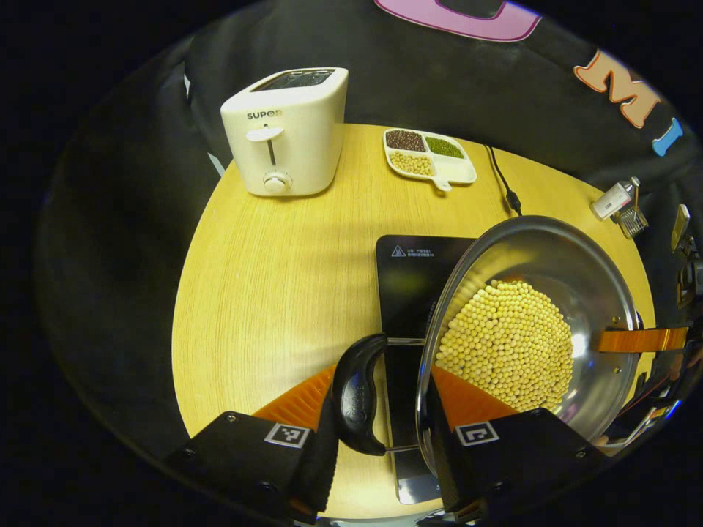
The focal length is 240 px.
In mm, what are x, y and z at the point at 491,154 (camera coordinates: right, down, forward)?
(279, -260, 369)

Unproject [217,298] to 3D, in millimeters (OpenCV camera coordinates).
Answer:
(-145, 41, 218)

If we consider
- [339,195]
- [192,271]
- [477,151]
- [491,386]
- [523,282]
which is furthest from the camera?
[477,151]

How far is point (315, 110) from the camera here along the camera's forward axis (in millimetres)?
174

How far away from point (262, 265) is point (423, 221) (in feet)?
0.67

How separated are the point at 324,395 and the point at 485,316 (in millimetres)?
149

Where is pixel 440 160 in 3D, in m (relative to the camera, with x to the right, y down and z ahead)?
(0.139, -0.193, 0.328)

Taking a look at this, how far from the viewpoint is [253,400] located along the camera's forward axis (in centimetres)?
17.5

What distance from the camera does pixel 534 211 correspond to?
0.31 metres

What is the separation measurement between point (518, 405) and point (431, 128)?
51.0 cm

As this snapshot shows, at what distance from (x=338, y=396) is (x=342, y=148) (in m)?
0.37

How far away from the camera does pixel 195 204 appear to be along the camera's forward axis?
18.21 inches

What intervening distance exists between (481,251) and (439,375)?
8.7 centimetres

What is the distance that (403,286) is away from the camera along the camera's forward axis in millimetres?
202

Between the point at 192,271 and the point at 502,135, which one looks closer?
the point at 192,271

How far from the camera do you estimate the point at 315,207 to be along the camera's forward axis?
0.28 meters

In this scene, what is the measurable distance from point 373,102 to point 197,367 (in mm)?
506

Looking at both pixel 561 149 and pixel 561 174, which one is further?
pixel 561 174

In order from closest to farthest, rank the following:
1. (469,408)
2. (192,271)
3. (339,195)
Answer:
(469,408) → (192,271) → (339,195)

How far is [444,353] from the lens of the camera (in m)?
0.16

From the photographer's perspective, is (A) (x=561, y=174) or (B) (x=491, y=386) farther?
(A) (x=561, y=174)

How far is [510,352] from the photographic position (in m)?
0.15

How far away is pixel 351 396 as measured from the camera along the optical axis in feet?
0.31
